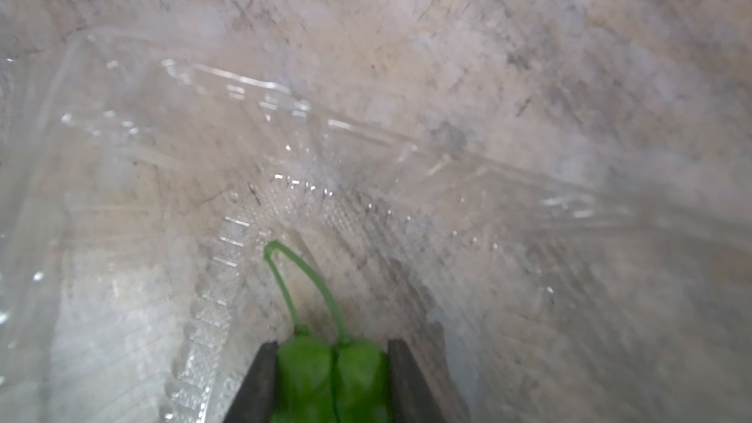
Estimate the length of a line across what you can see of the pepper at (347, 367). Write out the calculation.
Actual span ≈ 2.6 cm
Edges: (278, 369), (388, 367)
Span in the image = √((388 - 278)² + (369 - 367)²) = 110 px
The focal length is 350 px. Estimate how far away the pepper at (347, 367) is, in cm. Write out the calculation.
Distance from the camera = focal length · actual span / span in the image = 350 · 2.6 / 110 = 8.3 cm
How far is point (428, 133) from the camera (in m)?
0.108
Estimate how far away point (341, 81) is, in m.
0.112
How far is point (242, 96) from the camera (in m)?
0.113
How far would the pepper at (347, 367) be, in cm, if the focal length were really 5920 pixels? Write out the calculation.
Distance from the camera = focal length · actual span / span in the image = 5920 · 2.6 / 110 = 139.9 cm
